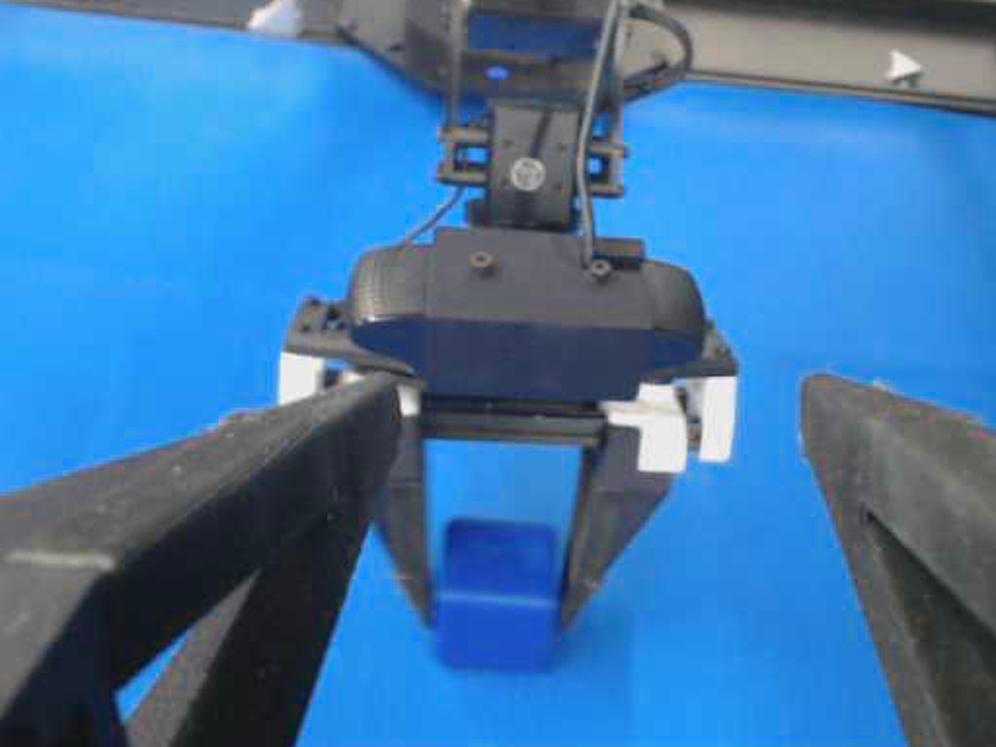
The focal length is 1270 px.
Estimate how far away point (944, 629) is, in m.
0.122
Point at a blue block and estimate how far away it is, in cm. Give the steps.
Location: (499, 564)
Endpoints: (493, 669), (501, 521)
Apparent size = sqrt((501 - 493)**2 + (669 - 521)**2) = 148 px
Actual size ~ 5.3 cm
Distance = focal length * actual size / apparent size = 1270 * 5.3 / 148 = 45.5 cm
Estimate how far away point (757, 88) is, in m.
0.777
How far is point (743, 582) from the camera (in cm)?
50.1
